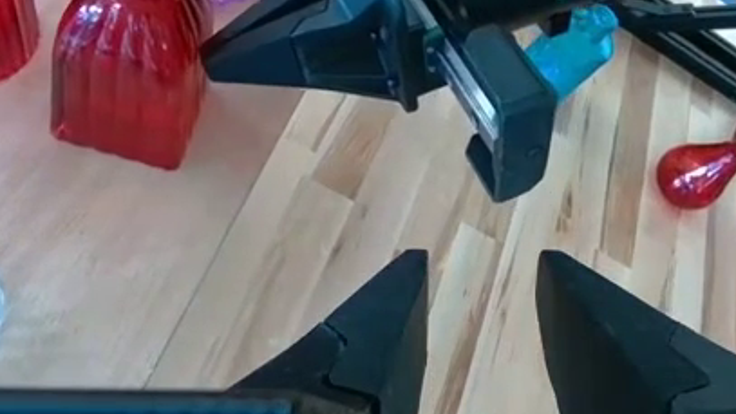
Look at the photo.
Which is further off, the spot at pixel 208,165 or the spot at pixel 689,22?

I'd go with the spot at pixel 689,22.

Which is further off, the spot at pixel 662,275 or the spot at pixel 118,284?

I'd go with the spot at pixel 662,275.

Depth of the spot at pixel 375,232 from the viewer in mm?

Roughly 459 mm from the viewpoint.

Depth reading at the spot at pixel 483,221 in mm?

Somewhere near 496 mm.

dist the spot at pixel 208,165 to the spot at pixel 483,221 in mm?

Somewhere around 278 mm.

How far back from the lens is the spot at pixel 472,284 in mm?

Around 470 mm.

